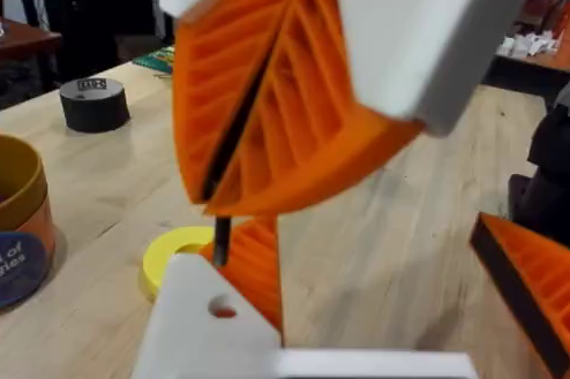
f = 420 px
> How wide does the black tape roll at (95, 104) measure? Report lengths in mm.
81 mm
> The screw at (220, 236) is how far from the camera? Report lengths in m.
0.123 m
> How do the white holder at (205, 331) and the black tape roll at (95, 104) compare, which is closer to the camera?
The white holder
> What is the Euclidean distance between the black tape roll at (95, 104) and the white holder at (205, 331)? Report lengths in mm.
542 mm
